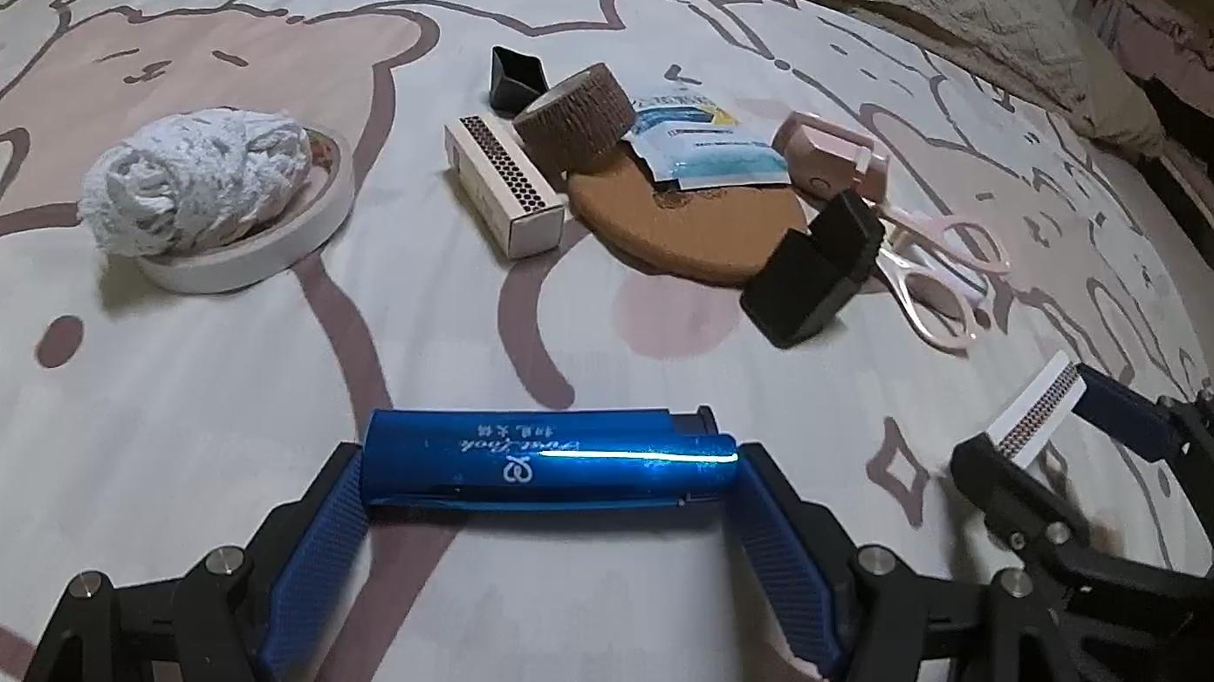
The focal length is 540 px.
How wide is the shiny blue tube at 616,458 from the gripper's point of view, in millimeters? 21 millimeters.
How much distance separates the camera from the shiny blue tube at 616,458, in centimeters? 10.6 centimeters.
